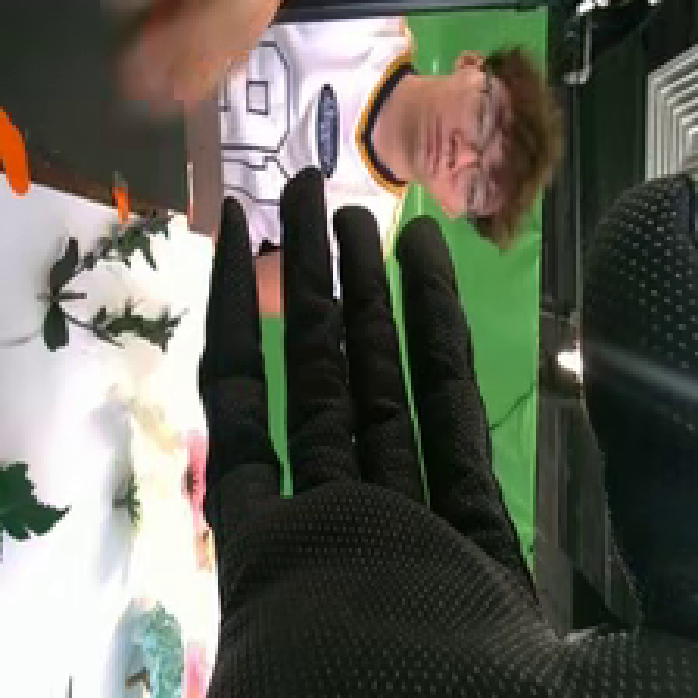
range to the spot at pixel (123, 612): 0.216 m
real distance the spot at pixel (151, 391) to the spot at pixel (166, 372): 0.027 m
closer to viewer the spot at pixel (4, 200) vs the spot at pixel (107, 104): the spot at pixel (4, 200)
